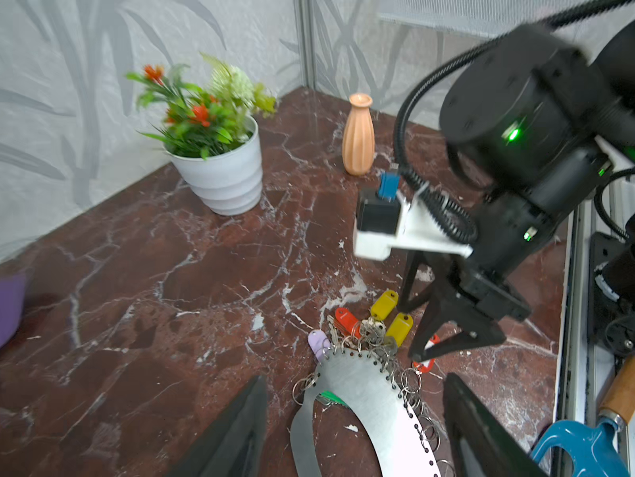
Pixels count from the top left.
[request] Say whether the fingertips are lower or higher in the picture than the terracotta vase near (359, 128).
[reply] Lower
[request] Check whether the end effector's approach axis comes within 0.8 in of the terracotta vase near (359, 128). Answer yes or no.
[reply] No
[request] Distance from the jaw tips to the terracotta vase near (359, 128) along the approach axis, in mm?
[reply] 425 mm
